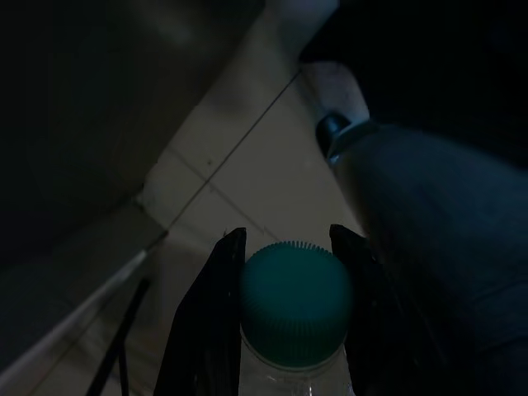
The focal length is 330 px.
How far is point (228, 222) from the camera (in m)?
0.72
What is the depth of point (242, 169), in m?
0.68
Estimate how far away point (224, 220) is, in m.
0.72
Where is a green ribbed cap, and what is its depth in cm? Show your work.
Location: (295, 289)
Opposite edges: (294, 242), (297, 366)
Apparent size = sqrt((297 - 294)^2 + (366 - 242)^2) = 124 px
Real size ≈ 3.1 cm
Distance = focal length * real size / apparent size = 330 * 3.1 / 124 = 8.2 cm
